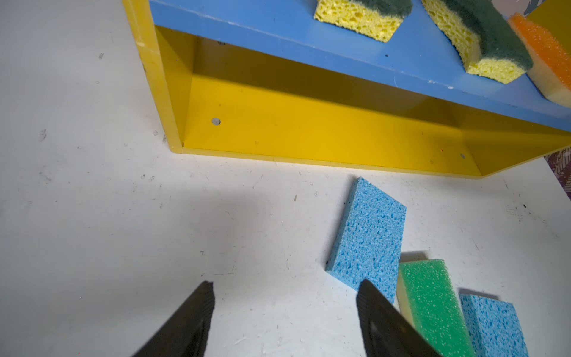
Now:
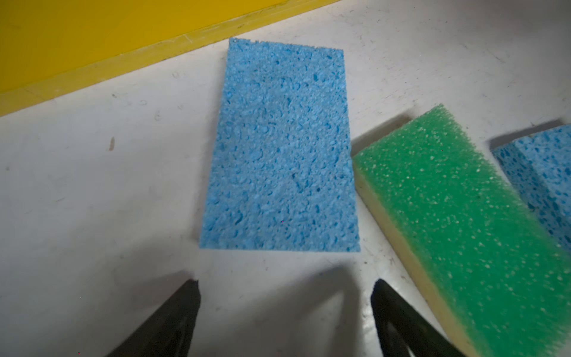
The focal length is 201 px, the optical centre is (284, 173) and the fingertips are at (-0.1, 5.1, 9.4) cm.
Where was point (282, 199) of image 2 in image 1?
[367, 267]
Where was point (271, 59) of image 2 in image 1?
[375, 196]
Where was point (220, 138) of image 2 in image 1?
[348, 225]
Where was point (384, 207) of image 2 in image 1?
[406, 294]
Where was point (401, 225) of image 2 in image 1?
[412, 306]
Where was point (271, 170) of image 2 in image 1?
[365, 251]
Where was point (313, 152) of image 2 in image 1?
[383, 252]
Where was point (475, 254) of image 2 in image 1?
[439, 336]
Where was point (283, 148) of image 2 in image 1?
[372, 243]
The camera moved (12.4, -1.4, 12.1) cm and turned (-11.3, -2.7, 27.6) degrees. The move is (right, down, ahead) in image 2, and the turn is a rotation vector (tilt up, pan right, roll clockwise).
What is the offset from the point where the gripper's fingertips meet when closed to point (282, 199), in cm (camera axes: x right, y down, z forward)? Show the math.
Same point in image 1: (367, 267)
Lens distortion: small
Corrected for the turn = (367, 267) rotated by (11.3, 2.7, -27.6) degrees = (398, 177)
Parallax in x = 398 - 282 = 116 px
Pixels from centre = 398 - 284 = 114 px
Depth = (focal length · move right - pixels from centre · move ahead) / parallax = (201 · 12.4 - 114 · 12.1) / 116 = (2492.4 - 1379.4) / 116 = 1113 / 116 = 9.6 cm
Right of the camera = (x - centre x) · depth / focal length = (282 - 284) · 9.6 / 201 = -0.1 cm
Down from the camera = (y - centre y) · depth / focal length = (199 - 173) · 9.6 / 201 = 1.2 cm
Offset = (right, down, depth) - fingertips = (-0.1, 1.2, 9.6) - (-0.1, 5.1, 9.4) = (0.0, -3.9, 0.2) cm
If I closed now, would that point be between the fingertips? no
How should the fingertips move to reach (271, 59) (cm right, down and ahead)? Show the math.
Same point in image 1: (375, 196)
Lens distortion: small
Corrected for the turn = (375, 196) rotated by (11.3, 2.7, -27.6) degrees = (379, 109)
Parallax in x = 379 - 271 = 108 px
Pixels from centre = 379 - 284 = 95 px
Depth = (focal length · move right - pixels from centre · move ahead) / parallax = (201 · 12.4 - 95 · 12.1) / 108 = (2492.4 - 1149.5) / 108 = 1342.9 / 108 = 12.4 cm
Right of the camera ≈ -0.8 cm
Down from the camera ≈ -6.6 cm
Offset = (right, down, depth) - fingertips = (-0.8, -6.6, 12.4) - (-0.1, 5.1, 9.4) = (-0.7, -11.7, 3.0) cm
If I closed now, would that point be between the fingertips? no
